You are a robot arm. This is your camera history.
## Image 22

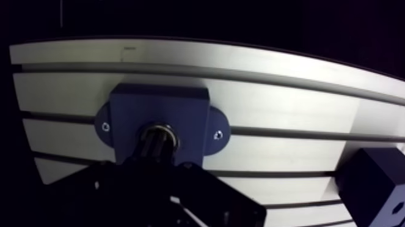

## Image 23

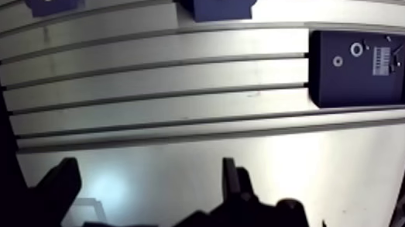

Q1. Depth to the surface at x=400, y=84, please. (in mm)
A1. 462 millimetres

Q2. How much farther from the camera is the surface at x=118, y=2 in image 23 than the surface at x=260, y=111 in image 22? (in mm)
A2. 226 millimetres

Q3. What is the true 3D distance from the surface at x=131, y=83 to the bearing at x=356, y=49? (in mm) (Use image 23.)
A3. 378 millimetres

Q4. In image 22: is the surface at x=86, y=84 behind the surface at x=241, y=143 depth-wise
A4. no

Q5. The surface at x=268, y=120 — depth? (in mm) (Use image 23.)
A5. 492 millimetres

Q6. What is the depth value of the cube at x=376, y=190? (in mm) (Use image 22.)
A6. 184 millimetres

